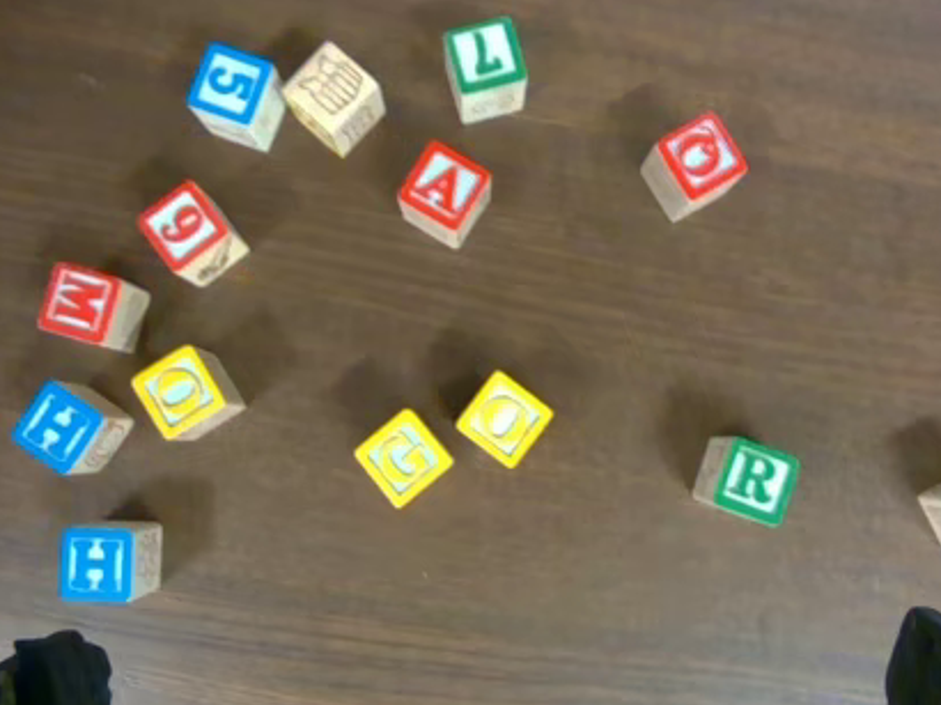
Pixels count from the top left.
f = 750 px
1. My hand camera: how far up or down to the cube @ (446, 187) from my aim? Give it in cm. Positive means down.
-1.6
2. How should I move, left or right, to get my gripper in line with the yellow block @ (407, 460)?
left
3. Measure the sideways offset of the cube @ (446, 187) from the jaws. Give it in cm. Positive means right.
-1.2
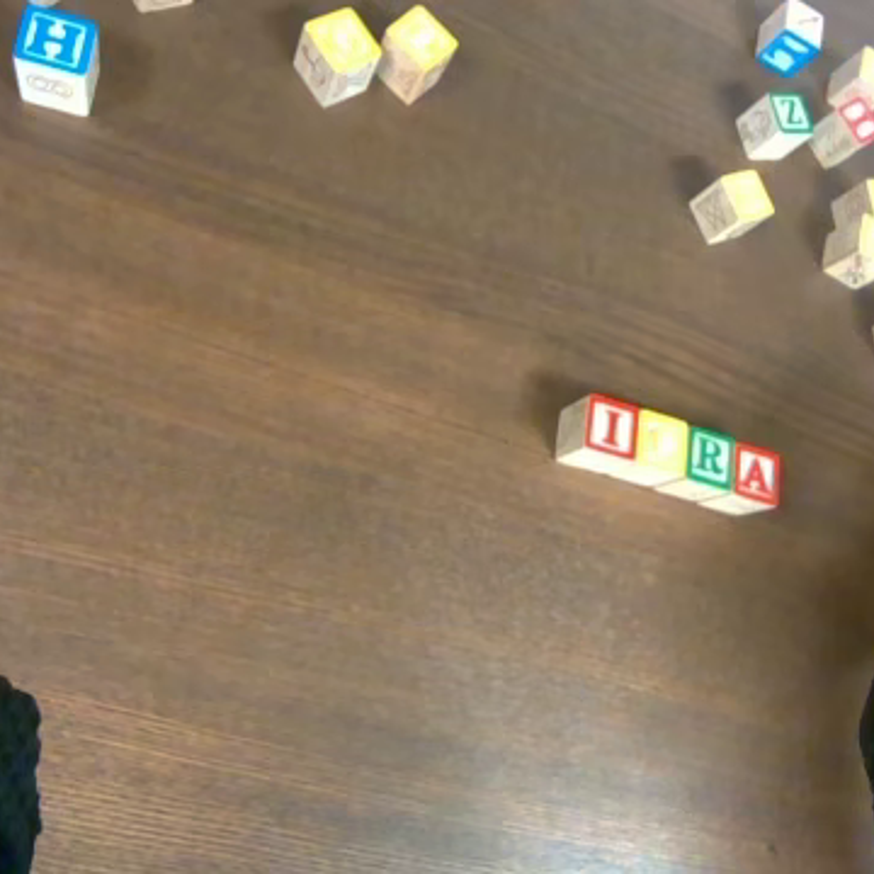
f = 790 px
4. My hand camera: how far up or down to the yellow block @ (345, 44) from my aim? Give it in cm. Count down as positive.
-7.6
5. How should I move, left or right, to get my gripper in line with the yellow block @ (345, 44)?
left
